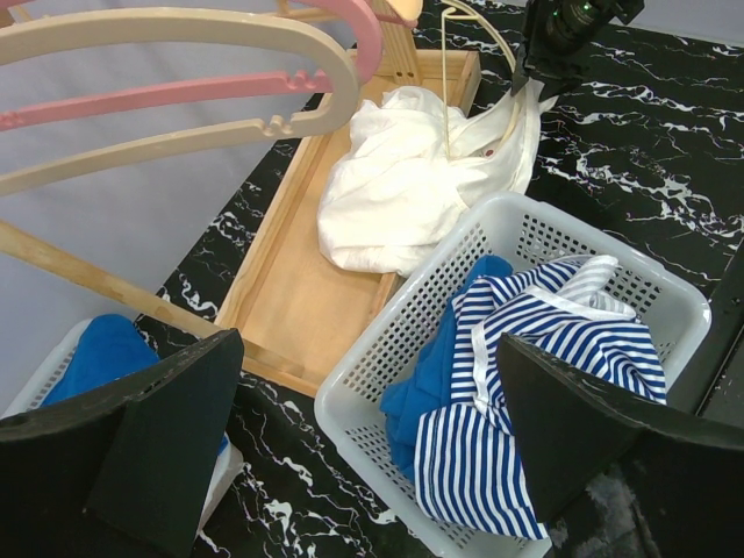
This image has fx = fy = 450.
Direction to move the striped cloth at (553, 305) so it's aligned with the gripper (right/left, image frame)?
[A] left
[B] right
A
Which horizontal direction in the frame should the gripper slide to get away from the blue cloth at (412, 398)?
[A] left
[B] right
A
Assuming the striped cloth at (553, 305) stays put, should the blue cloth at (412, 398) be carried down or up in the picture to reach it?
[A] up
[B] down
A
